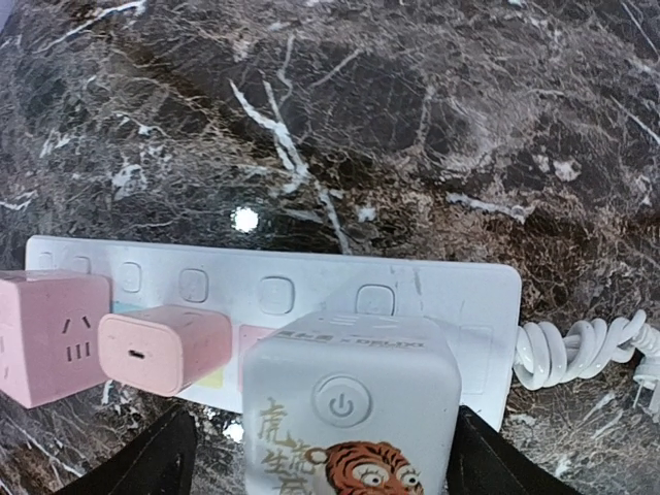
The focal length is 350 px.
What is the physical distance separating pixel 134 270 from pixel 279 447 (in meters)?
0.127

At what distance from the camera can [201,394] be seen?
6.18 inches

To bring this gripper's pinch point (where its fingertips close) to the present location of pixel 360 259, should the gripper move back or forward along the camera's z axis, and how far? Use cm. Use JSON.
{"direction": "forward", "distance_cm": 4.9}

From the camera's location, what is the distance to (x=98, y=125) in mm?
218

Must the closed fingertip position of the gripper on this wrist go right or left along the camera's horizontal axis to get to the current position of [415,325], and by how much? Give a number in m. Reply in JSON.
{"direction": "right", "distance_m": 0.032}

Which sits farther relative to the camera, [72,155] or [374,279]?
[72,155]

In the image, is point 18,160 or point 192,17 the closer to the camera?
point 192,17

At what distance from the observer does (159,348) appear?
114 millimetres

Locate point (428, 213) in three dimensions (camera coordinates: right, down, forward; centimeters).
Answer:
(5.2, -1.7, 16.6)

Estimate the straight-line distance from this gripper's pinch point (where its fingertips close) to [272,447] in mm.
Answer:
17

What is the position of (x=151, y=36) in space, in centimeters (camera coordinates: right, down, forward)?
(-12.7, -15.9, 21.2)

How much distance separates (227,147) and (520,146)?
159mm

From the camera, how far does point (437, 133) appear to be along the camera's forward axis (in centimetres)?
16.6

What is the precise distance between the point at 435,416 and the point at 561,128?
164 millimetres

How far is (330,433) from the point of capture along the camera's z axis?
0.079 metres

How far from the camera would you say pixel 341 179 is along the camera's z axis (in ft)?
0.577

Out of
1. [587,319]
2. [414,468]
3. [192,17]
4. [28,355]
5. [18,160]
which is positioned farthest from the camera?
[18,160]

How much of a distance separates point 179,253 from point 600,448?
0.841 feet

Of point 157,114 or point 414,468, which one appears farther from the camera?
point 157,114

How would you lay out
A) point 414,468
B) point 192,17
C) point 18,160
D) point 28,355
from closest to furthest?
1. point 414,468
2. point 28,355
3. point 192,17
4. point 18,160

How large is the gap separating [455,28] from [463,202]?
103 mm

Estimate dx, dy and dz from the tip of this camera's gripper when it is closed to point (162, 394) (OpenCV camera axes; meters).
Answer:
(-0.058, 0.002, 0.020)

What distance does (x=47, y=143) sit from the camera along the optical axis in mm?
233

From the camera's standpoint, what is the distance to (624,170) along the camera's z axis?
14.1cm

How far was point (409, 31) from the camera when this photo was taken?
170 millimetres

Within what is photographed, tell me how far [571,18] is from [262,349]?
247 millimetres

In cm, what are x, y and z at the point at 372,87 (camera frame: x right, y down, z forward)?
(2.8, -8.6, 17.4)
